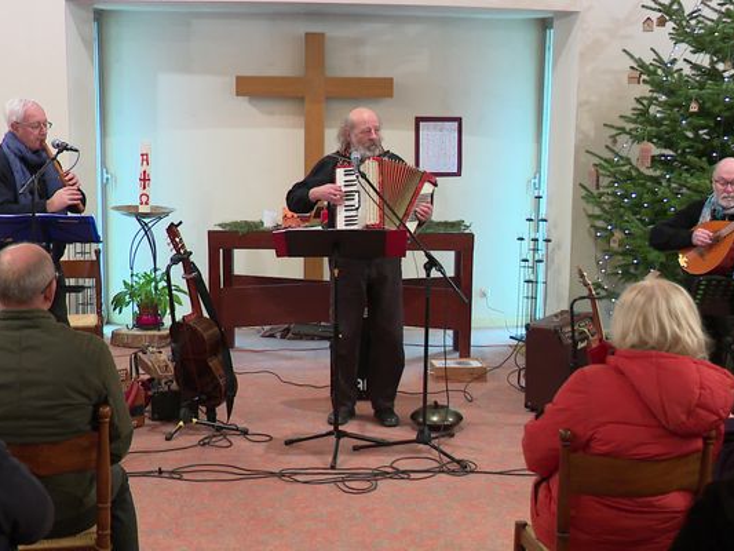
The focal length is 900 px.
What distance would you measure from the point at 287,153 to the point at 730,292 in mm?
4149

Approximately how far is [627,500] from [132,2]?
227 inches

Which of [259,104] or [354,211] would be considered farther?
[259,104]

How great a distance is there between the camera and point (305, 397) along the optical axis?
5.35 meters

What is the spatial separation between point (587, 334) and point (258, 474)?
5.73 ft

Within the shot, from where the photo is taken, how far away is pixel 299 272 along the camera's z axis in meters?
7.70

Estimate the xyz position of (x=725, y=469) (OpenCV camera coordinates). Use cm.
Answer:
(88, 47, 222)

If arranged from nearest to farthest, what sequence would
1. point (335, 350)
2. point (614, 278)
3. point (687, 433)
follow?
point (687, 433) < point (335, 350) < point (614, 278)

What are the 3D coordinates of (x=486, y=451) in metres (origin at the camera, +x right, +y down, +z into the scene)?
(0.58, 0.85, 4.39)

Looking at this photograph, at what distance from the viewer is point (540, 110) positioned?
7630 millimetres

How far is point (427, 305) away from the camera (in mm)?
4055

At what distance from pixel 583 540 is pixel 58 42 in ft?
18.7

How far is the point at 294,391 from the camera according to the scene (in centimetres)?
547

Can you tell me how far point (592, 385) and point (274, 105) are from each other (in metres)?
5.66

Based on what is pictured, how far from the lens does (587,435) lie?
2.14m

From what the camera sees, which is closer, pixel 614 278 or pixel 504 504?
pixel 504 504

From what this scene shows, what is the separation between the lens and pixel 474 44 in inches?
296

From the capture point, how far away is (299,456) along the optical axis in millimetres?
4265

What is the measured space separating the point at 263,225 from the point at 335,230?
9.11 ft

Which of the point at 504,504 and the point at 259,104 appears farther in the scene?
the point at 259,104

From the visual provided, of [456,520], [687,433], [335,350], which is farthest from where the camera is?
[335,350]

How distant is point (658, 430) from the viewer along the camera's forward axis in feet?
7.01

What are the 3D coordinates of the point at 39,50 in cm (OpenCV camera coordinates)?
(-240, -165, 663)
